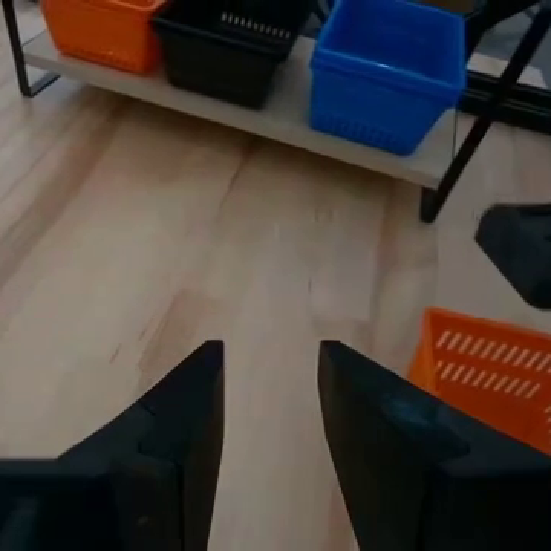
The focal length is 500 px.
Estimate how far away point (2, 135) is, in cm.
44.0
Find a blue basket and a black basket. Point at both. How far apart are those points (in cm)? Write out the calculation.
Blue basket: at (384, 74), depth: about 36.6 cm
Black basket: at (227, 39), depth: about 39.1 cm
Gap in the image plane: about 12.3 cm
Depth gap = 39.1 - 36.6 = 2.5 cm
Total distance = sqrt(gap in the image plane^2 + depth gap^2) = sqrt(12.3^2 + 2.5^2) = 12.6 cm
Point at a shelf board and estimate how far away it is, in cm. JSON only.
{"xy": [279, 123], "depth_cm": 43.2}
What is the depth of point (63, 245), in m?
0.366
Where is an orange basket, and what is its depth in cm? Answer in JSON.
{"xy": [101, 32], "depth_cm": 42.1}
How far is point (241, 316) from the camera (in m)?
0.345
